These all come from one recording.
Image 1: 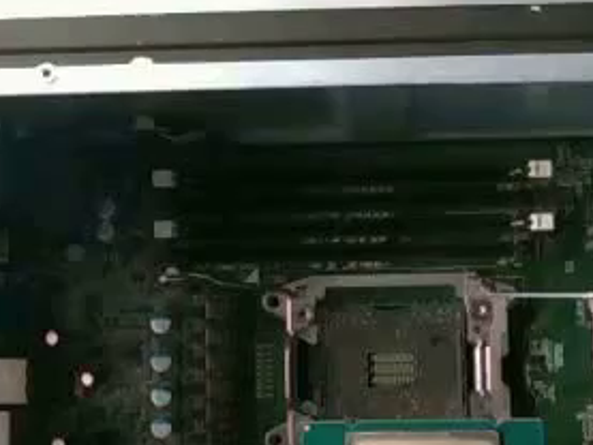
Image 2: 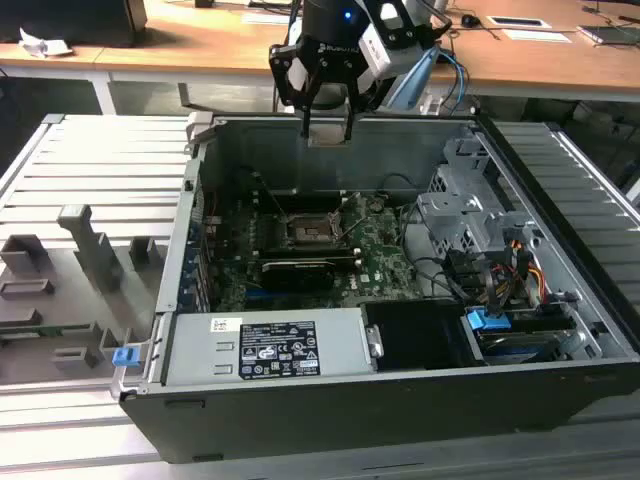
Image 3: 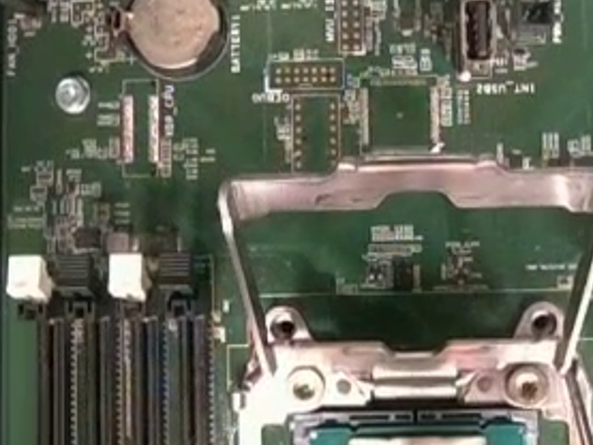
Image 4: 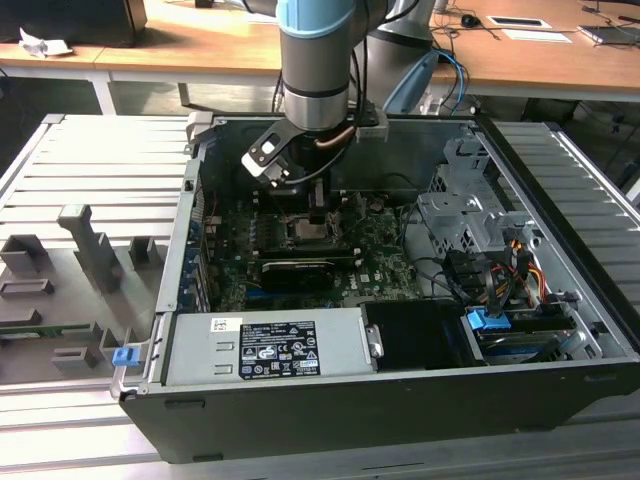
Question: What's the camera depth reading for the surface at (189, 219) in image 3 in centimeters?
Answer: Approximately 18.9 cm.

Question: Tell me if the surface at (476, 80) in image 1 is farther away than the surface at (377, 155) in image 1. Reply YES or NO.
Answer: NO

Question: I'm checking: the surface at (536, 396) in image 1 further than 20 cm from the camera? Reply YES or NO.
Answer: YES

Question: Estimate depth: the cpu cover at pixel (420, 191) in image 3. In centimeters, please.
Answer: Its depth is about 17.7 cm.

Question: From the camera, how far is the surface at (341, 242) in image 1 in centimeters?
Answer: Looks like 34.5 cm.

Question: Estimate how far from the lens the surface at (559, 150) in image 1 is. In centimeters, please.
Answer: I'd estimate 33.8 cm.

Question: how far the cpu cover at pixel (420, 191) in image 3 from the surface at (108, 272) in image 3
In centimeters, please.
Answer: I'd say 6.6 cm.

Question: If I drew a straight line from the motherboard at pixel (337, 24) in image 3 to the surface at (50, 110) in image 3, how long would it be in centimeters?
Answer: 6.6 cm

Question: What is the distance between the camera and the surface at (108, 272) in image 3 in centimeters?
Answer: 17.6 cm or so.

